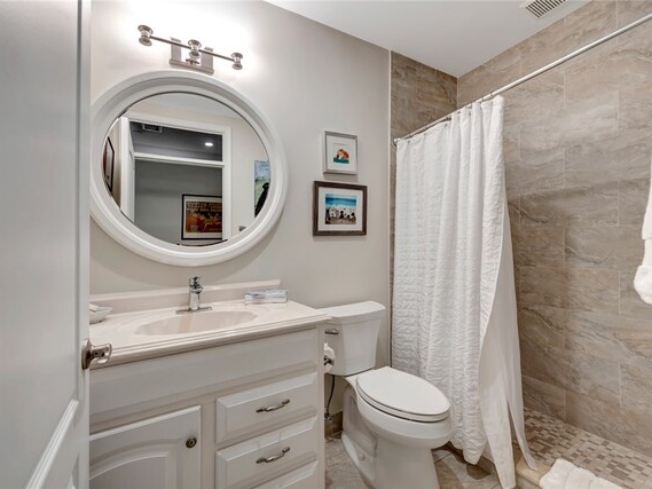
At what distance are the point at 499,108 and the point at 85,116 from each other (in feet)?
5.00

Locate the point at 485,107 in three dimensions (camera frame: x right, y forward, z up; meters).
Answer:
(0.74, 1.44, 0.65)

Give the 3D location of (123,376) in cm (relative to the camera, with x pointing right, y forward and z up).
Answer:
(-59, 85, -38)

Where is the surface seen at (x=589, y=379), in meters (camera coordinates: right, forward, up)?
(1.49, 1.76, -0.76)

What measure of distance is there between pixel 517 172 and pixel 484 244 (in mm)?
1005

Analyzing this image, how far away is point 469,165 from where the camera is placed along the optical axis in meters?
1.51

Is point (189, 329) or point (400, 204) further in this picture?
point (400, 204)

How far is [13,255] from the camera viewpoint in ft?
1.13

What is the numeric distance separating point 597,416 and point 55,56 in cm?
263

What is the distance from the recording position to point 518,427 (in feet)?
4.72

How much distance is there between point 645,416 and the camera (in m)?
1.57

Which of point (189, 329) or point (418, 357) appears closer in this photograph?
point (189, 329)

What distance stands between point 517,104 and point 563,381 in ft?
5.90

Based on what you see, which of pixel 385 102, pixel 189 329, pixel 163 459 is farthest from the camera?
pixel 385 102

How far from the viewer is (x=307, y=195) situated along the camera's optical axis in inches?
69.0

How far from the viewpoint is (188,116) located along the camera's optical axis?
144 centimetres

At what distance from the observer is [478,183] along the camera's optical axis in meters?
1.47

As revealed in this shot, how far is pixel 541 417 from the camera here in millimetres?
1937

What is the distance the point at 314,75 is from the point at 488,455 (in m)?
2.25

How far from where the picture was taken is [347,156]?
1872 mm

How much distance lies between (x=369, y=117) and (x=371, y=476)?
2039 millimetres

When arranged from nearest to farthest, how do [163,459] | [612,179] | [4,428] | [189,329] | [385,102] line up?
[4,428] < [163,459] < [189,329] < [612,179] < [385,102]
